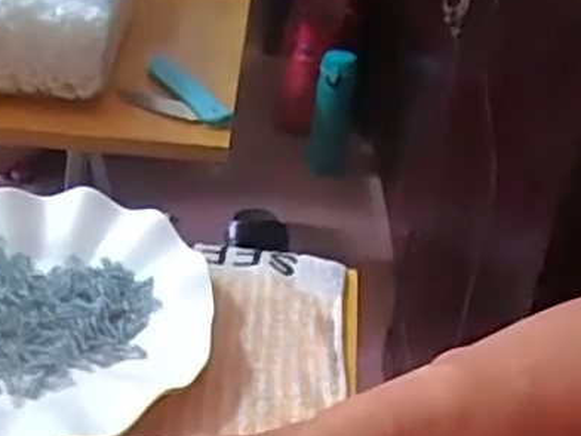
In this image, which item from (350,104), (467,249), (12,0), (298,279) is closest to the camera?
(298,279)

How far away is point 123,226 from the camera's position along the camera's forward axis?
0.493 m

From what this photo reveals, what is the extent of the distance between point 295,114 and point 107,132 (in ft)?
4.193

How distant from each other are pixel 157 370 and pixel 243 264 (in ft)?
0.337

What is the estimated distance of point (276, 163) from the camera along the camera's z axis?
1.577m

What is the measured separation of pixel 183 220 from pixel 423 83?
1.556 feet

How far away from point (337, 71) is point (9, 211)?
96.9cm

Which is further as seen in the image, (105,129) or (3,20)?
(105,129)

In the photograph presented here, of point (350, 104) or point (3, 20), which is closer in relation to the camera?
point (3, 20)

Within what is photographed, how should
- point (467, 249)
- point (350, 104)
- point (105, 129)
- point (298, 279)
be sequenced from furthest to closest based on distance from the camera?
point (350, 104) → point (467, 249) → point (105, 129) → point (298, 279)

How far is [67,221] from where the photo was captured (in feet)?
1.635

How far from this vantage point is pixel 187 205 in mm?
1490

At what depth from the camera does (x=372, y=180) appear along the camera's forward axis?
151.9cm

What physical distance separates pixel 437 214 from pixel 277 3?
66.7cm

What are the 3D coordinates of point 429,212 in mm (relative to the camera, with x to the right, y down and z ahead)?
(195, -8, 1217)

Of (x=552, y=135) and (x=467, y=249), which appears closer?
(x=552, y=135)

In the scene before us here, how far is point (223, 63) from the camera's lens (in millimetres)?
771

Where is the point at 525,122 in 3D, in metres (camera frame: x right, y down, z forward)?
(0.164, -0.067, 0.598)

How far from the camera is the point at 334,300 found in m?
0.487

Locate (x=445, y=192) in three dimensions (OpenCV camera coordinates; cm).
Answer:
(21.7, -3.7, 121.0)

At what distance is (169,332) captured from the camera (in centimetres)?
43.5

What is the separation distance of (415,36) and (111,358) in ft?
3.383

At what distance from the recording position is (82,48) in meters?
0.606
